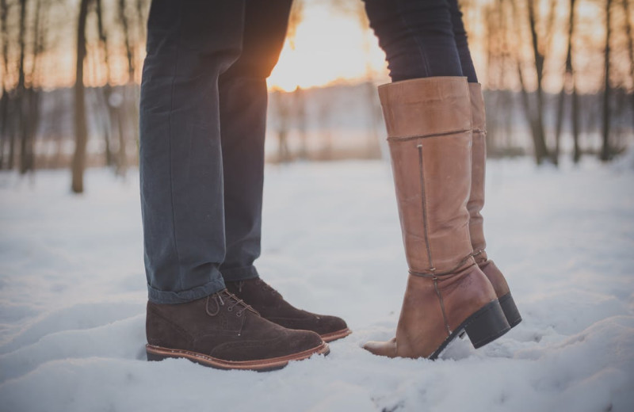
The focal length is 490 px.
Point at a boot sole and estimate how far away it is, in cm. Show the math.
Location: (234, 364)
Edges: (148, 356), (327, 353)
Span in pixels = √((327 − 148)² + (356 − 353)²) = 179 px
True span ≈ 29.0 cm
Distance = focal length × true span ÷ span in pixels = 490 × 29.0 ÷ 179 = 79.4 cm
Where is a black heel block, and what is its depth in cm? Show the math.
Location: (486, 324)
Edges: (471, 340), (502, 309)
Span in pixels = √((502 − 471)² + (340 − 309)²) = 44 px
True span ≈ 6.7 cm
Distance = focal length × true span ÷ span in pixels = 490 × 6.7 ÷ 44 = 74.6 cm
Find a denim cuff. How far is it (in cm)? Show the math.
Location: (185, 294)
Edges: (147, 298), (225, 286)
Span in pixels = √((225 − 147)² + (298 − 286)²) = 79 px
True span ≈ 12.9 cm
Distance = focal length × true span ÷ span in pixels = 490 × 12.9 ÷ 79 = 80.0 cm
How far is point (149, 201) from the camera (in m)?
0.800
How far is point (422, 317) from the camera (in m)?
0.782
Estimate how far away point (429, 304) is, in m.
0.778
